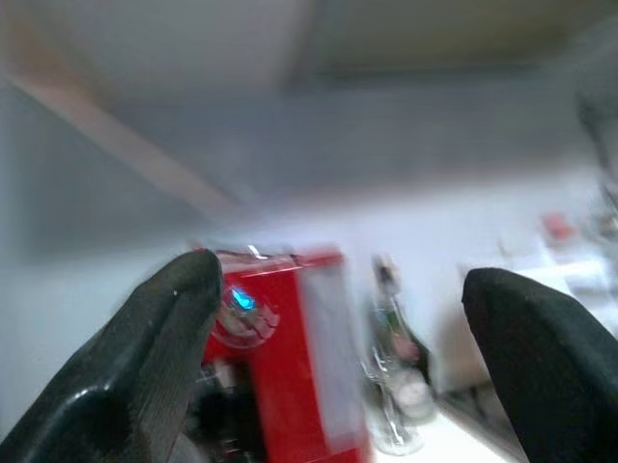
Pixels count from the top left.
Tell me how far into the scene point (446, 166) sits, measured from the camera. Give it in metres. Approx. 0.797 meters.
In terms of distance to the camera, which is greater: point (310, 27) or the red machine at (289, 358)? Point (310, 27).
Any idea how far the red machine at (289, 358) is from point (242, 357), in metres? Approx. 0.051 meters.
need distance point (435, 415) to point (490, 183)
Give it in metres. Approx. 0.466 meters.
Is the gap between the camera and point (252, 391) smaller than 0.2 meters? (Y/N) N.
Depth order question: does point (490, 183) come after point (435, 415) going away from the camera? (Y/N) Y.
